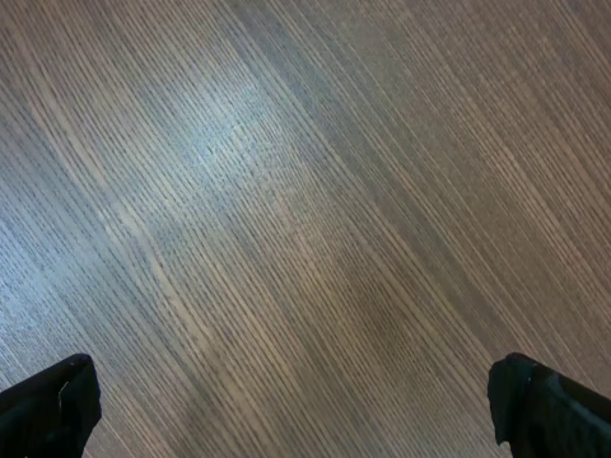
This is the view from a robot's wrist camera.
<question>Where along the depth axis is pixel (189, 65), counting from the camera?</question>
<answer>20.2 cm</answer>
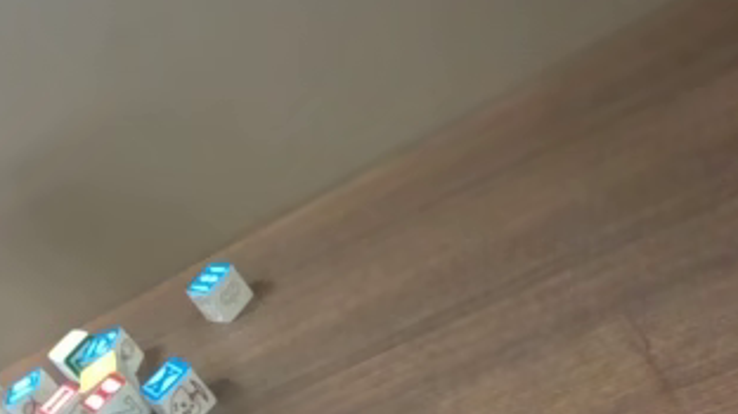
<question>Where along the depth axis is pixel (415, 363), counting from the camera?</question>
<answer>40.7 cm</answer>
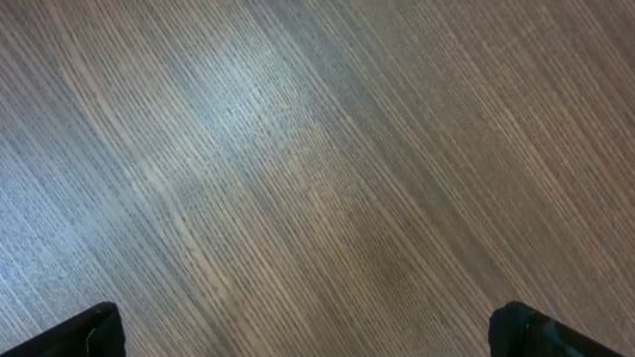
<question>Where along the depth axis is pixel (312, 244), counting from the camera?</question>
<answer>20.4 cm</answer>
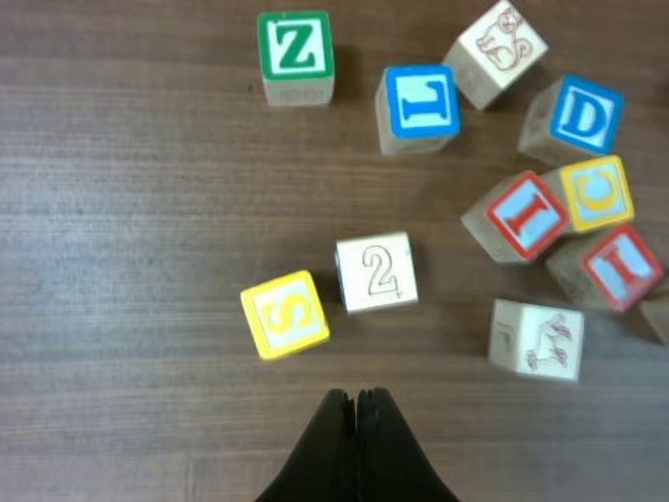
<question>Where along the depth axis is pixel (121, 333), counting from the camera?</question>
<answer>21.2 cm</answer>
